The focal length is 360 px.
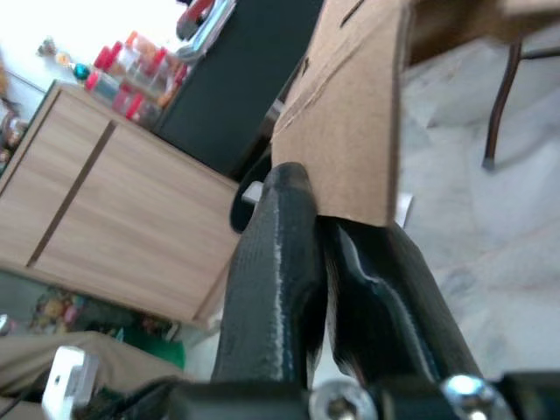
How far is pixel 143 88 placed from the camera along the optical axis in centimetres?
130.0

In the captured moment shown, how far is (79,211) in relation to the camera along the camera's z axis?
107.5 centimetres

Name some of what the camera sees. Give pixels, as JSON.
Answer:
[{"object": "flattened cardboard box", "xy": [359, 113]}]

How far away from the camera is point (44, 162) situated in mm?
1007

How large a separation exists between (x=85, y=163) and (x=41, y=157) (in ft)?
0.36

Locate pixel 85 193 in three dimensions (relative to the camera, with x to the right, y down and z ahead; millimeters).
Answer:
(-584, -49, 1071)

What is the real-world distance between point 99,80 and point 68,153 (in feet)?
1.21

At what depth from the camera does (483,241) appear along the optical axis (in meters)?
0.79

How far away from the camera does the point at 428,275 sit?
0.239 feet

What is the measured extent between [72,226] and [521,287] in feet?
3.84

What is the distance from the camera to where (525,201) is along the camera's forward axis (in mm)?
763

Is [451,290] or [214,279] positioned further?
[214,279]

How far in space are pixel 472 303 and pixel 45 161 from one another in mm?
1151

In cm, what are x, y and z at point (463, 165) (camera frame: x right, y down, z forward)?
(46.5, -11.2, 89.5)

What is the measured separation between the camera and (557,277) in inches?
25.55

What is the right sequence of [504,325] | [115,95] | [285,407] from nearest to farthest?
[285,407], [504,325], [115,95]

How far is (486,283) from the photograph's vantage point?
0.74 meters

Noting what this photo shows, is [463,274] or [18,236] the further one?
[18,236]
